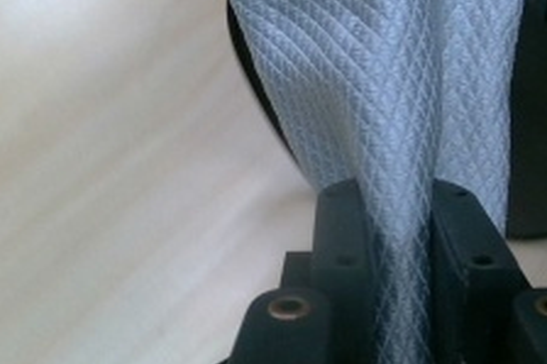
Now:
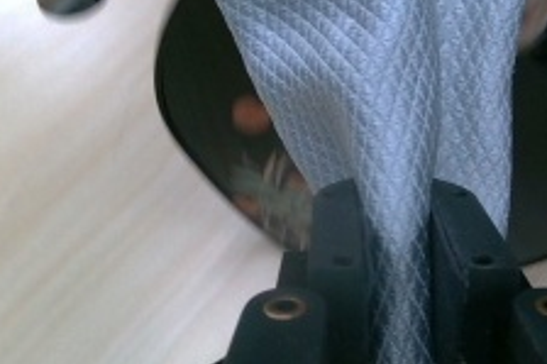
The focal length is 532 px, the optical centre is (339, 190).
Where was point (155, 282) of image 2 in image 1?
[182, 216]
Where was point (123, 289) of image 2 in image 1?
[147, 221]
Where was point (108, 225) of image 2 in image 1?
[133, 152]
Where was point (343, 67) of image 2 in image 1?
moved
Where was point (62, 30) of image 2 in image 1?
out of view
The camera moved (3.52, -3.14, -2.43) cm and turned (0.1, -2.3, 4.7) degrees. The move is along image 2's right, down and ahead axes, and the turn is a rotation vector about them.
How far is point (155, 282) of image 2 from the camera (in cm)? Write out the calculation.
Match in image 1: (182, 216)
Lens distortion: small
Corrected for the turn = (182, 216) rotated by (-0.1, 2.3, -4.7) degrees = (208, 228)
Disparity in y = 228 - 282 = -54 px
Pixels from centre = 228 - 190 = 38 px
Depth = (focal length × move down - pixels from centre × move ahead) / disparity = (532 × (-3.14) - 38 × (-2.43)) / (-54) = (-1670.48 - (-92.34)) / (-54) = -1578.14 / (-54) = 29.2 cm
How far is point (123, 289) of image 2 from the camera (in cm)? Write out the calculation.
Match in image 1: (147, 221)
Lens distortion: small
Corrected for the turn = (147, 221) rotated by (-0.1, 2.3, -4.7) degrees = (174, 236)
Disparity in y = 236 - 289 = -53 px
Pixels from centre = 236 - 190 = 46 px
Depth = (focal length × move down - pixels from centre × move ahead) / disparity = (532 × (-3.14) - 46 × (-2.43)) / (-53) = (-1670.48 - (-111.78)) / (-53) = -1558.7 / (-53) = 29.4 cm
